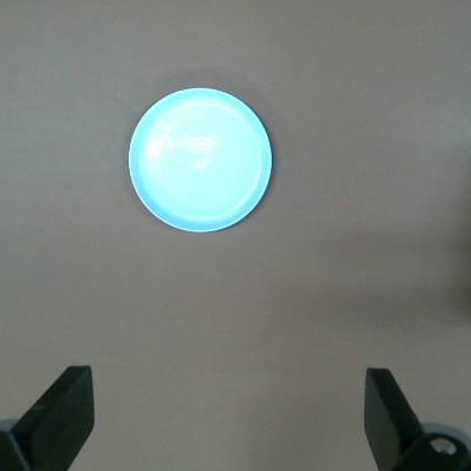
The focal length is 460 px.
<question>Give me the range from the camera to the blue plate. Measure in m. Round it.</question>
<answer>~0.61 m.</answer>
<question>What does the blue plate measure across, in m? Round it.</question>
<answer>~0.19 m.</answer>
